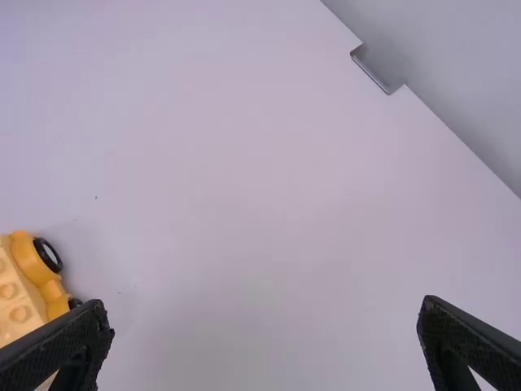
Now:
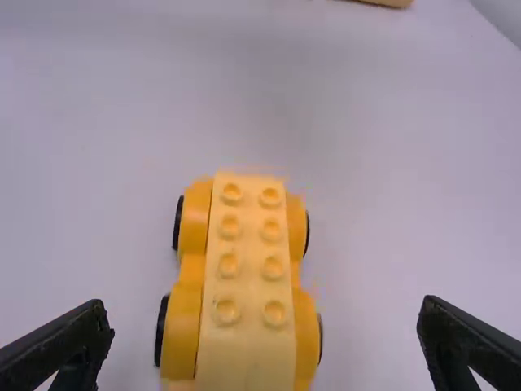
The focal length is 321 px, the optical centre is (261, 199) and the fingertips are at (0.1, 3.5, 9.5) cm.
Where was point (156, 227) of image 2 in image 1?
out of view
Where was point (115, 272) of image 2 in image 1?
out of view
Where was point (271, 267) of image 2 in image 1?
[19, 312]
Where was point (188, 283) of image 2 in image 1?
out of view
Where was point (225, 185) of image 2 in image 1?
out of view
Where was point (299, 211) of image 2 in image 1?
[25, 246]
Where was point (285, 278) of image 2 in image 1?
[31, 313]
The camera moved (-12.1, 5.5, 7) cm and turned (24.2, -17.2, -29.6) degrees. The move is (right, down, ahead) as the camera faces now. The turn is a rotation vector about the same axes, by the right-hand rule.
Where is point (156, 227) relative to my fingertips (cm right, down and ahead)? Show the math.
Same point in image 1: out of view, so can't triangulate
Depth ~ 16.2 cm
Right of the camera = (x - centre x) * depth / focal length = (156 - 261) * 16.2 / 321 = -5.3 cm
Down from the camera = (y - centre y) * depth / focal length = (227 - 199) * 16.2 / 321 = 1.4 cm
Offset = (right, down, depth) - fingertips = (-5.3, 1.4, 16.2) - (0.1, 3.5, 9.5) = (-5.4, -2.1, 6.7) cm
Between the fingers? no
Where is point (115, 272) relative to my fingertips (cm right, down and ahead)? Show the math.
Same point in image 1: out of view, so can't triangulate
Depth ~ 14.5 cm
Right of the camera = (x - centre x) * depth / focal length = (115 - 261) * 14.5 / 321 = -6.6 cm
Down from the camera = (y - centre y) * depth / focal length = (272 - 199) * 14.5 / 321 = 3.3 cm
Offset = (right, down, depth) - fingertips = (-6.6, 3.3, 14.5) - (0.1, 3.5, 9.5) = (-6.7, -0.2, 5.0) cm
Between the fingers? no
